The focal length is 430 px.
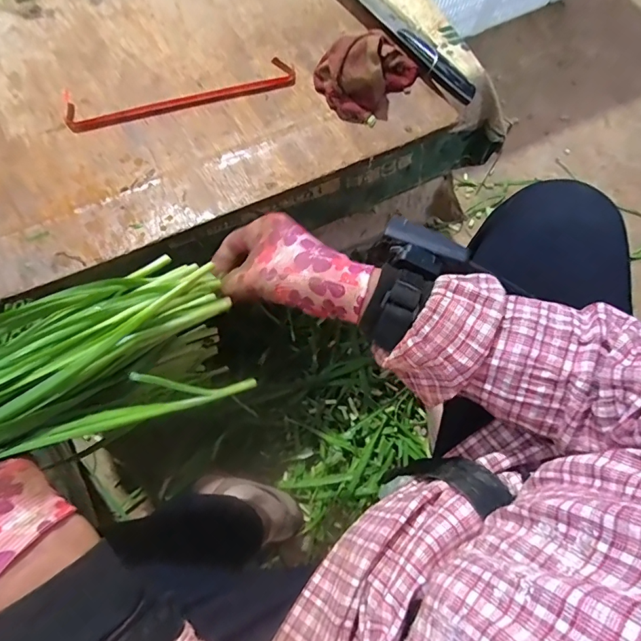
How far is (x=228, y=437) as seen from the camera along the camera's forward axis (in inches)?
27.86

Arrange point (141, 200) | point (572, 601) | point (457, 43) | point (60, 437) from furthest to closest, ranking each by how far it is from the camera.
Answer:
1. point (457, 43)
2. point (141, 200)
3. point (60, 437)
4. point (572, 601)

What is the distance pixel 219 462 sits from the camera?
69.8 centimetres

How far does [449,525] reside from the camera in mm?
302

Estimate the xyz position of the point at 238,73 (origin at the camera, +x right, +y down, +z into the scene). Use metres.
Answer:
(-0.099, -0.298, 0.517)

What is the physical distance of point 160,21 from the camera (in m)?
0.548

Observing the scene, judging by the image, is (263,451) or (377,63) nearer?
(377,63)

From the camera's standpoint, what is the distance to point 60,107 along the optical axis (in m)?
0.488

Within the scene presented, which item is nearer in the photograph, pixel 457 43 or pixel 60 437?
pixel 60 437

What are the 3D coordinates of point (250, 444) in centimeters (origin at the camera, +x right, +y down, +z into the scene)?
(-11.6, 20.7, 71.5)

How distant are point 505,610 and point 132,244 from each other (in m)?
0.416

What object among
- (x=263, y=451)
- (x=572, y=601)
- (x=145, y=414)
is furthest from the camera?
(x=263, y=451)

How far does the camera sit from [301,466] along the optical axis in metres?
0.705

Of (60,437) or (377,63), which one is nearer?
(60,437)

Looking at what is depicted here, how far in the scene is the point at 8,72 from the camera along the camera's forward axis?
0.505 m

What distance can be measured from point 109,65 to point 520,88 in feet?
2.974

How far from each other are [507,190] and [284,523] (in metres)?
0.789

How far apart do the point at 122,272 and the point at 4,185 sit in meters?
0.140

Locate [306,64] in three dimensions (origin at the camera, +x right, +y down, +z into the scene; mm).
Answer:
(-17, -315, 527)

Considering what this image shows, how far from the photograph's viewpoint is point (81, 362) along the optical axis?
11.21 inches

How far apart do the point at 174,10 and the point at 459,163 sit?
1.502ft

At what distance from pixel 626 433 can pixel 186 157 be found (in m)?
0.464

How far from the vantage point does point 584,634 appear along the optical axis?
171 millimetres
